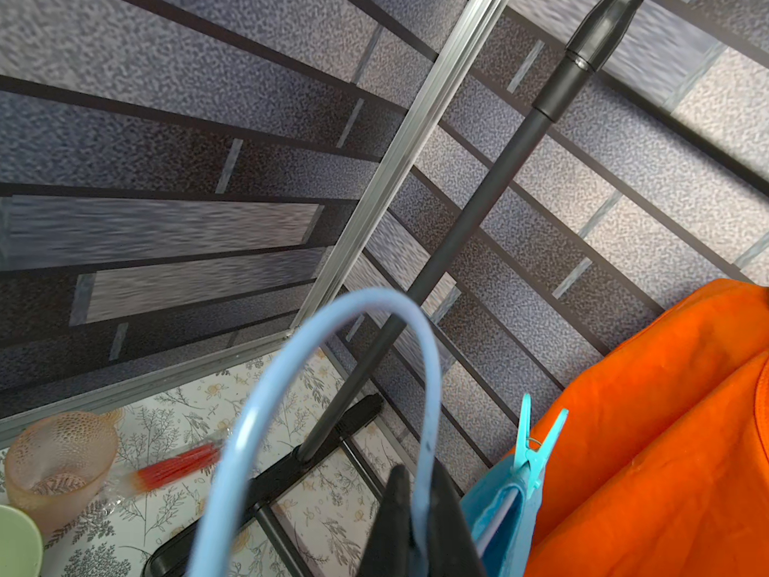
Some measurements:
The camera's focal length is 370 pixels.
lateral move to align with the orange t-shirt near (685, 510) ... right by 0.226 m
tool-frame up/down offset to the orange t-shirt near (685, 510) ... down by 0.216 m
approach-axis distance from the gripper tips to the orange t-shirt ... 0.126 m
